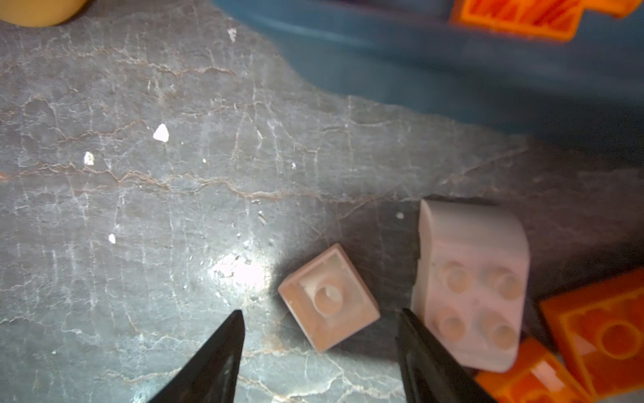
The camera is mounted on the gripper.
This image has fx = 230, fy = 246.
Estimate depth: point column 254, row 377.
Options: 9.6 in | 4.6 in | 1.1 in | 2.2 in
4.6 in

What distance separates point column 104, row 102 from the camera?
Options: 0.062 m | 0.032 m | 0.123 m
0.123 m

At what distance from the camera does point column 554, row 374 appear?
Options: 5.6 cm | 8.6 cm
8.6 cm

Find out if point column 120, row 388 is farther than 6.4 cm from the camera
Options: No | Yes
Yes

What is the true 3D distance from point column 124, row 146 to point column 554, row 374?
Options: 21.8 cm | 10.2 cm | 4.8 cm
21.8 cm

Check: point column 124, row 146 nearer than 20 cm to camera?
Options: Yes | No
Yes

